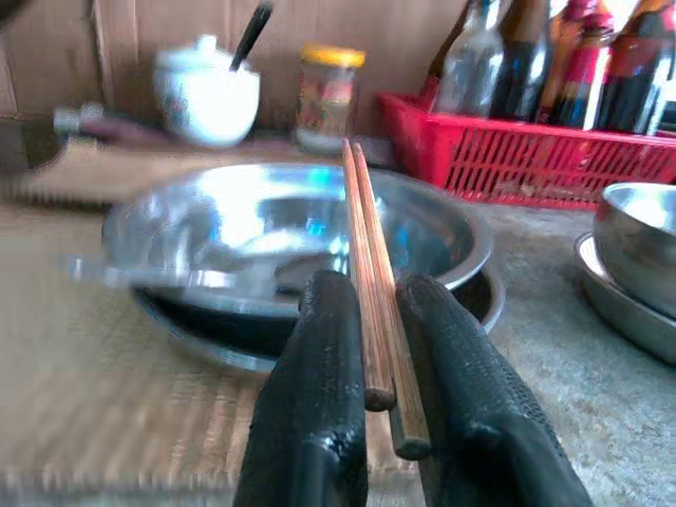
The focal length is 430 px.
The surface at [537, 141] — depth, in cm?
I'd say 39.6 centimeters.
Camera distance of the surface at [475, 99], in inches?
About 16.0 inches from the camera.
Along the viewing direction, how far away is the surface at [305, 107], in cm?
I'd estimate 49.7 centimeters.
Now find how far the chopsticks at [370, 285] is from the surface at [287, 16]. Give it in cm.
51.8 centimeters or so.
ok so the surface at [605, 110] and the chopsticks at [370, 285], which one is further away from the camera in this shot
The surface at [605, 110], by depth.
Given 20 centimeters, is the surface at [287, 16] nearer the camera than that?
No.
